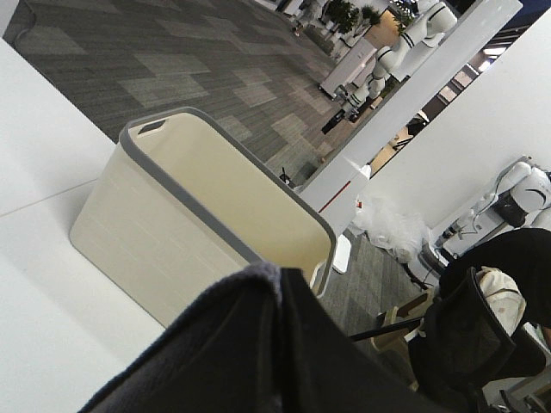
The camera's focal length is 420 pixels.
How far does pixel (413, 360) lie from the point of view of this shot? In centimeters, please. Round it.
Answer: Maybe 182 centimeters.
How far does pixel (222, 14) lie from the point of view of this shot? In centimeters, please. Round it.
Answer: Maybe 606 centimeters.
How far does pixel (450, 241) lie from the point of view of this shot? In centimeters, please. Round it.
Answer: Maybe 358 centimeters.
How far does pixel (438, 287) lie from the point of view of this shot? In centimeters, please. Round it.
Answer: Maybe 240 centimeters.
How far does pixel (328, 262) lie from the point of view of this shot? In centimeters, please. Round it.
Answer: Maybe 69 centimeters.
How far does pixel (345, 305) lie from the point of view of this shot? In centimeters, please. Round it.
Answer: Maybe 257 centimeters.
